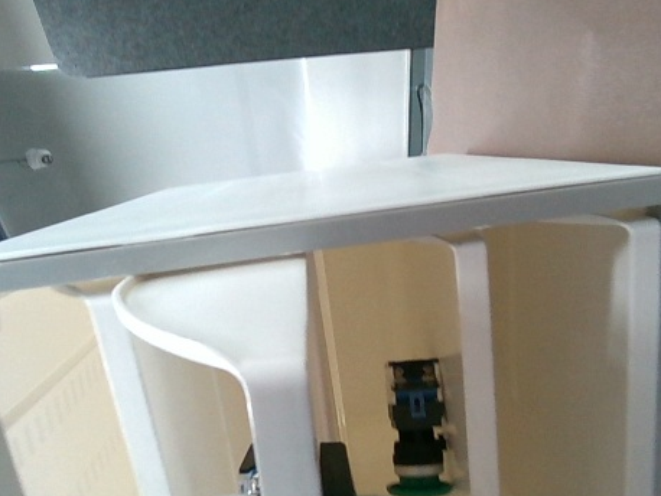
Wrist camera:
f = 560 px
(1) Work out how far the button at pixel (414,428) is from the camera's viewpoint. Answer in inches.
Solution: Looks like 12.5 in.
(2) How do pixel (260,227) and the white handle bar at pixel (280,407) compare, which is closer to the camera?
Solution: The white handle bar at pixel (280,407) is closest.
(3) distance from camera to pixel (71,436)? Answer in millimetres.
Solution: I'd estimate 284 mm.
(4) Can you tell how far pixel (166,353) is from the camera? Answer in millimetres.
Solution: About 224 mm.
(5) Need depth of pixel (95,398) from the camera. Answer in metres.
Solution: Approximately 0.316 m.
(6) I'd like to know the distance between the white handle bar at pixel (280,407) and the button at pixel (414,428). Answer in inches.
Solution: Approximately 8.8 in.
